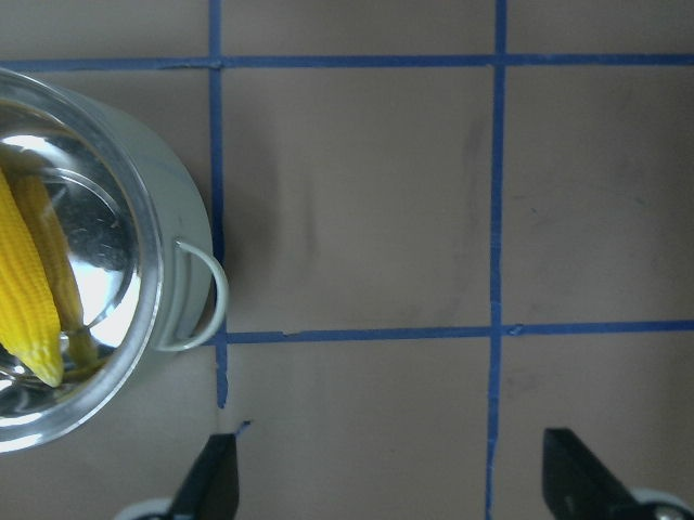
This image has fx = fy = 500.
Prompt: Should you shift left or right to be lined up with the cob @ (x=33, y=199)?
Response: Looks like left.

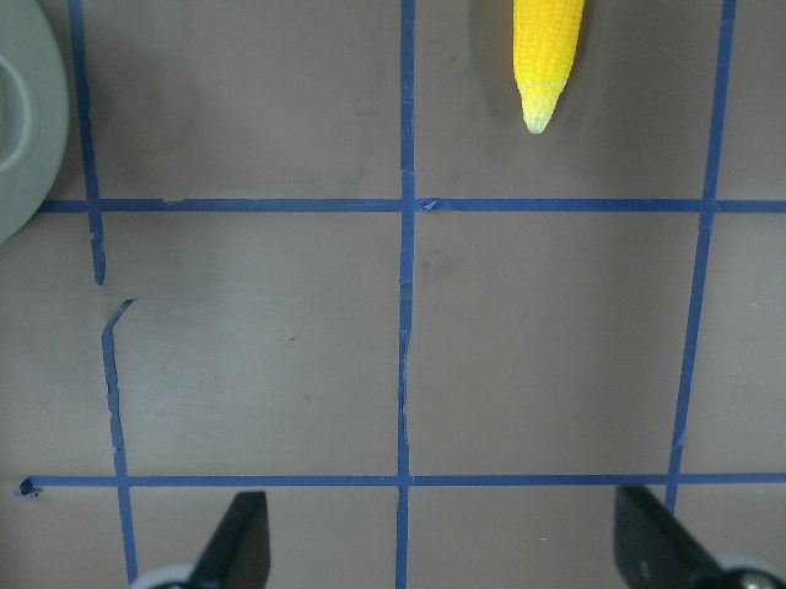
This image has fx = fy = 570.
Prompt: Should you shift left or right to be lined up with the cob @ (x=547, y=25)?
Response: Looks like right.

